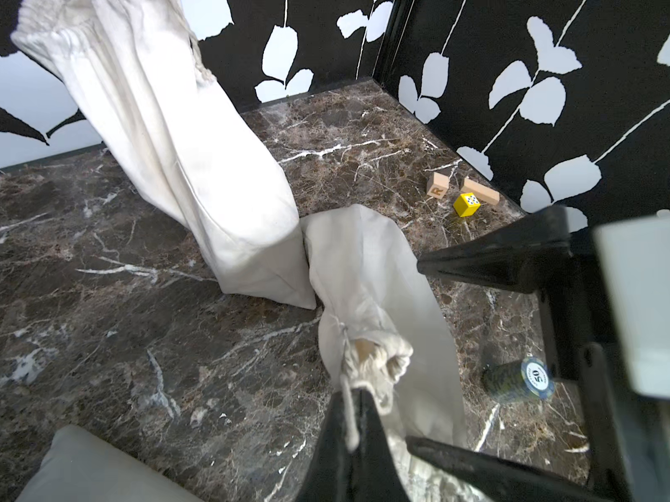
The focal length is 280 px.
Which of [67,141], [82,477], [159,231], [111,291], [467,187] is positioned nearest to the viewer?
[82,477]

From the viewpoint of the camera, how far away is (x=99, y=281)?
1.093 ft

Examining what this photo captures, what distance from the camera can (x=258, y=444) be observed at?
11.16 inches

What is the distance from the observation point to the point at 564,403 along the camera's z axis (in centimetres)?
36.1

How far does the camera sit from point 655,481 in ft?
0.278

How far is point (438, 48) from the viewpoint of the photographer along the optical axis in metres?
0.615

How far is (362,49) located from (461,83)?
24.2 cm

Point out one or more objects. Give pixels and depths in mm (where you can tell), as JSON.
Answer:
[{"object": "drawstring", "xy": [346, 390], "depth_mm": 91}, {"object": "soil bag", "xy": [375, 278]}]

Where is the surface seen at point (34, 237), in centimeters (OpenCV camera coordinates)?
(-34.1, -1.5, 34.4)

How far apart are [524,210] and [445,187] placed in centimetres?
25.9

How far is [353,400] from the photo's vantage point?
0.281 ft

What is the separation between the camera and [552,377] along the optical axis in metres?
0.145

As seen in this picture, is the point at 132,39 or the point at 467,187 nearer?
the point at 132,39

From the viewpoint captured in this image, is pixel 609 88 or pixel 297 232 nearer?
pixel 297 232

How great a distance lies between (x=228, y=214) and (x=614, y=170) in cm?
65.0

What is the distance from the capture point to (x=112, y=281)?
0.335m

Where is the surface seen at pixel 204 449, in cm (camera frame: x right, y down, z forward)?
(-12.0, 17.3, 27.5)

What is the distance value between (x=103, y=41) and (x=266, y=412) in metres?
0.307
